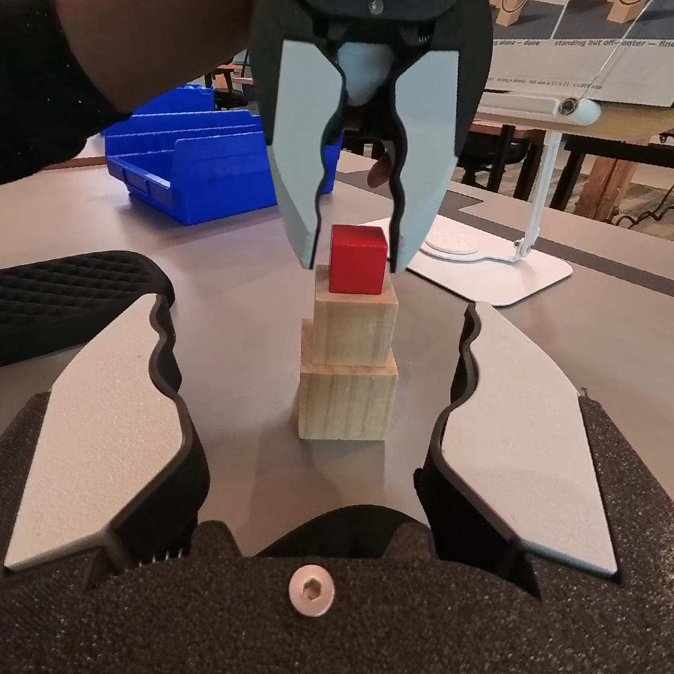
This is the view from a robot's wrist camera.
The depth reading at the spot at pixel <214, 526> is 5.9 centimetres.
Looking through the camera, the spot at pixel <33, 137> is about 22.8 centimetres away.
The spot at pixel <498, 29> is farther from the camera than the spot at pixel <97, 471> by 26.1 centimetres.
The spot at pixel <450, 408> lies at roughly 8.4 centimetres from the camera.
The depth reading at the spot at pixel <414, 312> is 34.7 centimetres.
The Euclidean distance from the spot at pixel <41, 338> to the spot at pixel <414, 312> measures 28.8 centimetres.
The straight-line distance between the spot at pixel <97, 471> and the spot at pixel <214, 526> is 2.5 centimetres.
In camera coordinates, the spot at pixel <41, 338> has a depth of 26.1 centimetres.
